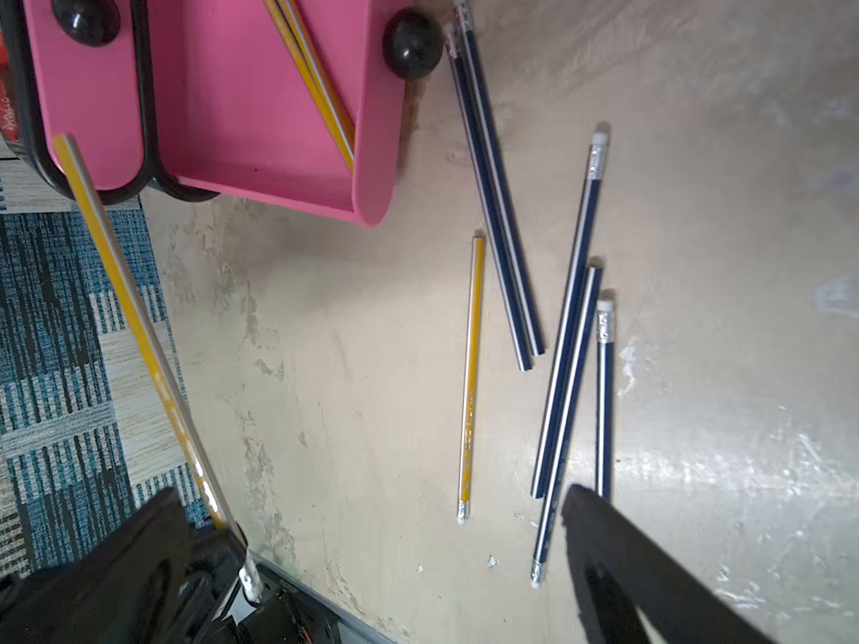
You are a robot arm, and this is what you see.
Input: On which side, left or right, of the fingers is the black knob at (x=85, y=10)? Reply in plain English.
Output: Relative to the end effector, the black knob at (x=85, y=10) falls on the left.
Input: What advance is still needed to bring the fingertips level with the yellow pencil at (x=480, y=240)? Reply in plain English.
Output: Along the tool axis, the yellow pencil at (x=480, y=240) sits beyond the tool tip by 163 mm.
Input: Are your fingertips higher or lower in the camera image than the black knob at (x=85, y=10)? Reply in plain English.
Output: In the camera image, the fingertips appear lower than the black knob at (x=85, y=10).
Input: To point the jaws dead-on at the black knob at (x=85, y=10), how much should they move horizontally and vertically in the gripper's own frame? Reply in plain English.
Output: Aligning the claw with the black knob at (x=85, y=10) in gripper coordinates takes 155 mm to the left and 118 mm up.
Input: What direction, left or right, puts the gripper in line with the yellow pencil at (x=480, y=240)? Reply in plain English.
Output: The yellow pencil at (x=480, y=240) is positioned to the gripper's right.
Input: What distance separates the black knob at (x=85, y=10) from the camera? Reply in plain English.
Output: From where the picture was taken, the black knob at (x=85, y=10) is about 210 mm away.
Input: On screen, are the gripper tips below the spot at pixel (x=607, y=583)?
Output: No.
